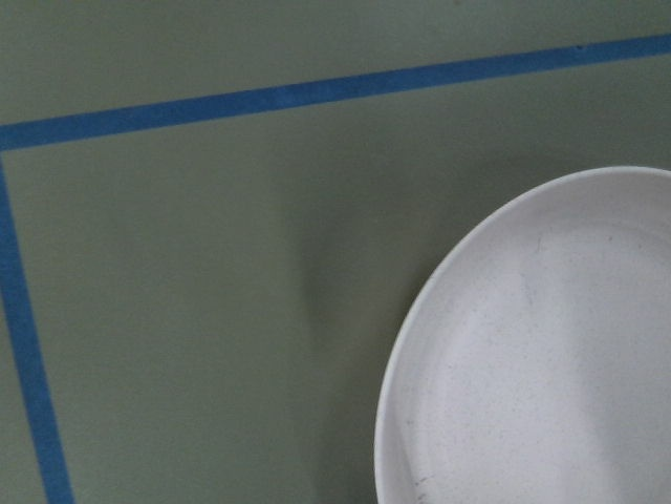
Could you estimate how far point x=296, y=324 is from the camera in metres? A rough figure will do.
0.21
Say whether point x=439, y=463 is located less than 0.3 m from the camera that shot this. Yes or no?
Yes.
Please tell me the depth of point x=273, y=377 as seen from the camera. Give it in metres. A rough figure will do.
0.21
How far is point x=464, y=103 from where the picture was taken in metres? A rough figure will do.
0.22
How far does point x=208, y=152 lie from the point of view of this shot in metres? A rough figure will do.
0.20
